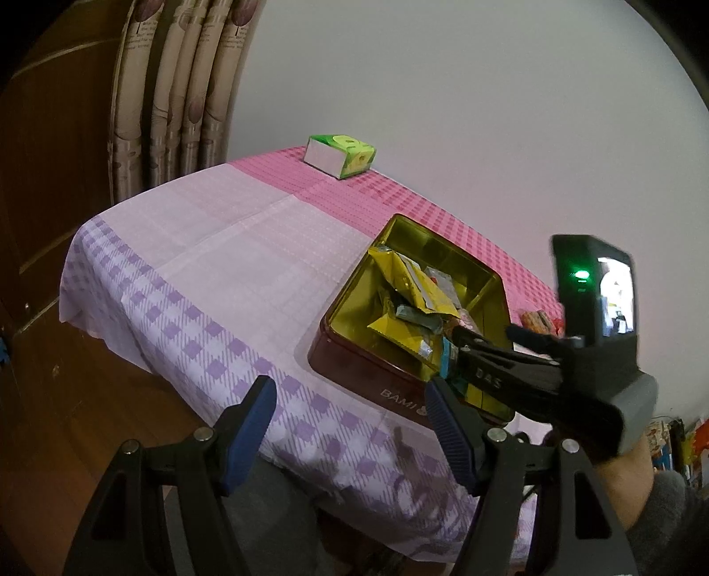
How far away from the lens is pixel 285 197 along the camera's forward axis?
14.97 inches

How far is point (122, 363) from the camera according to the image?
0.571 metres

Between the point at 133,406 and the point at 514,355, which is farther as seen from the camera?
the point at 133,406

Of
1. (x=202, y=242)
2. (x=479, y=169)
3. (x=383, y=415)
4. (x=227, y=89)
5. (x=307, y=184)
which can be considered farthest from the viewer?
(x=227, y=89)

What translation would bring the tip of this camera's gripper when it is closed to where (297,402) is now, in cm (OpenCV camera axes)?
(-3.9, 3.8, 6.2)

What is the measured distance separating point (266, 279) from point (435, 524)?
0.272 m

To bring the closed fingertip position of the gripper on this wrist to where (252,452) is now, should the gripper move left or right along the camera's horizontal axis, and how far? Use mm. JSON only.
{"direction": "left", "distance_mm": 33}

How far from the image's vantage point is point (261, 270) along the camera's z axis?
0.270 meters

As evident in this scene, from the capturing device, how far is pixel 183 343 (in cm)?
18.6

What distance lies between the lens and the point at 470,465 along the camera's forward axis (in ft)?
0.211

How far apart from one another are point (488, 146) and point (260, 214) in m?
0.492

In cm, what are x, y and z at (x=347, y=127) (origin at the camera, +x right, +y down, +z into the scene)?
(-0.7, -44.1, 57.3)

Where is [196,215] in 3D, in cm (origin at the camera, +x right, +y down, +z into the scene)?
(-19.3, -11.3, 29.0)

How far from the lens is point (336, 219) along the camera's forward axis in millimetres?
387

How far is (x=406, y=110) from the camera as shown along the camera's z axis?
49.1 centimetres

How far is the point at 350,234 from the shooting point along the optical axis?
36.9cm

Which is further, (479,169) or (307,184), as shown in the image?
(479,169)

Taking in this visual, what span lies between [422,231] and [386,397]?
24.0 cm

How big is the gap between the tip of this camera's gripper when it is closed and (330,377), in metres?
0.088

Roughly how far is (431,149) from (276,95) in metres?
0.465

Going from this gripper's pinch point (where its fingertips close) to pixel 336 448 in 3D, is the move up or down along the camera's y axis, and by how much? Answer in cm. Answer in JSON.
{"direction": "down", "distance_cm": 6.8}

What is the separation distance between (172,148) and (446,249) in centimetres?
81.6

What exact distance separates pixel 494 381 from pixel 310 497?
0.535 feet

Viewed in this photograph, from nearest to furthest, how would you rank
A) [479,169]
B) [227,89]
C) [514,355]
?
[514,355] → [479,169] → [227,89]

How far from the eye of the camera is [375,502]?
16.1cm

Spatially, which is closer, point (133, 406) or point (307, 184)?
point (307, 184)

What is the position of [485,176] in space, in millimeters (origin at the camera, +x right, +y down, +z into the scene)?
(301, -289, 505)
